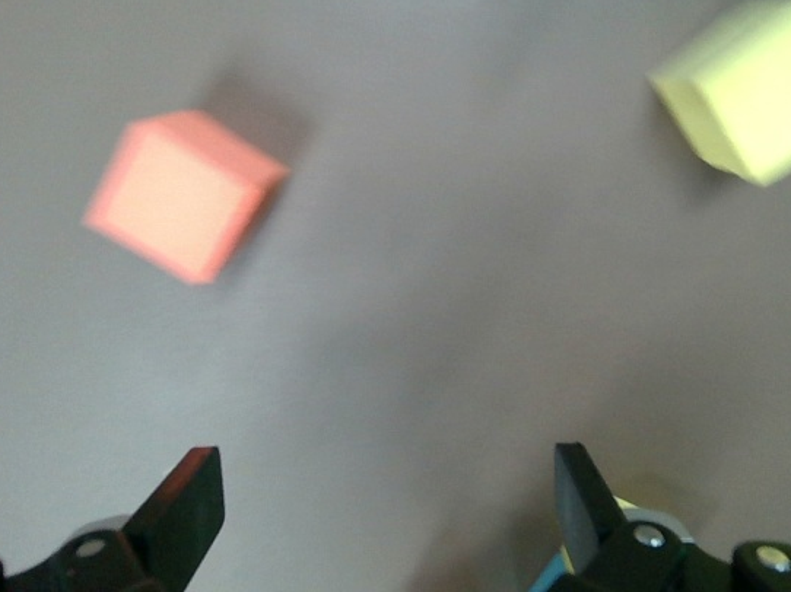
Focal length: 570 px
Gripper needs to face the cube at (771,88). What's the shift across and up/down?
16.8 centimetres right; 11.9 centimetres up

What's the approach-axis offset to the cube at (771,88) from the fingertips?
10.3 centimetres

